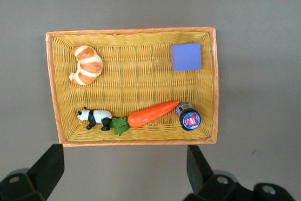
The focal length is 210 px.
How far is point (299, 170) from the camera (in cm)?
59.7
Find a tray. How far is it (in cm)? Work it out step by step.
Location: (53, 87)
Opposite edges: (51, 89), (219, 84)
Apparent span = √((219 - 51)² + (89 - 84)²) = 168 px
Physical span ≈ 39.9 cm
Depth = focal length × physical span / apparent span = 210 × 39.9 / 168 = 49.9 cm
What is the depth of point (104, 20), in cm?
53.9
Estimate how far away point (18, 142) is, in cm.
58.9
